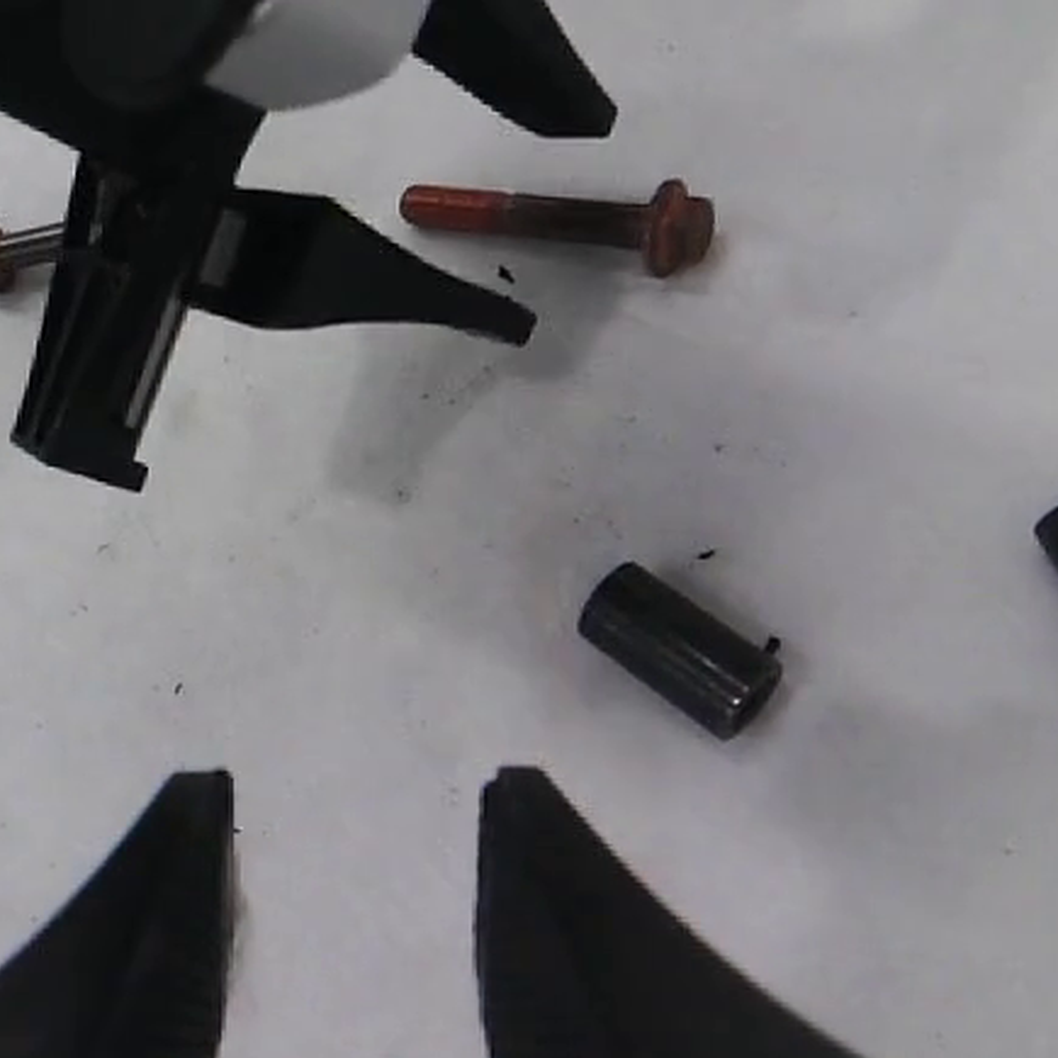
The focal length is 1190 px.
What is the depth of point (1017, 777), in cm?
20.0
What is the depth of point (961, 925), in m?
0.20
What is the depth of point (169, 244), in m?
0.19
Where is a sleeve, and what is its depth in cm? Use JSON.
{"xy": [679, 648], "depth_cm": 21.6}
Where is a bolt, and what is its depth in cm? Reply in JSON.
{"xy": [560, 220], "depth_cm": 26.1}
